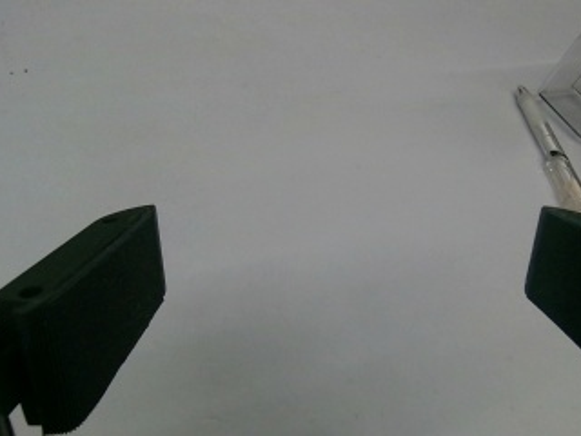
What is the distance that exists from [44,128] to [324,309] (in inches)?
7.42

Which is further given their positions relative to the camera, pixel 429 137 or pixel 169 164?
pixel 429 137

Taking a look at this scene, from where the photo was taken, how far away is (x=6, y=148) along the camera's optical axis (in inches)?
8.76

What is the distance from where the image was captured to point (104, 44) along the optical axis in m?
0.29

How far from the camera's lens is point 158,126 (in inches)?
9.61

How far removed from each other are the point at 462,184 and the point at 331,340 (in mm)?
134

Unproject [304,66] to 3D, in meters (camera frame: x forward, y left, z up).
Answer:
(0.304, -0.011, 0.117)

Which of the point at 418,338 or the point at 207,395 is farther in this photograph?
the point at 418,338

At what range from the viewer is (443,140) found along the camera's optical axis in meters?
0.26

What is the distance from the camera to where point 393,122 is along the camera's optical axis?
271mm

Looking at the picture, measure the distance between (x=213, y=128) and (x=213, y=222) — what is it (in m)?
0.07

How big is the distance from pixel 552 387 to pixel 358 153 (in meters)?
0.16

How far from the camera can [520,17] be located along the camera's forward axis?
408mm

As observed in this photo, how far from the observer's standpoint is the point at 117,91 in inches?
10.25

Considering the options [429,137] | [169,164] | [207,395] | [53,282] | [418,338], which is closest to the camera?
[53,282]

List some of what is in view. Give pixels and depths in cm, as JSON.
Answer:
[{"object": "pen", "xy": [554, 153], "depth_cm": 25.5}]

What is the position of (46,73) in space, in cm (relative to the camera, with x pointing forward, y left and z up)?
(26.4, 15.7, 9.3)

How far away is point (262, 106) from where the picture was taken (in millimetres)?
267
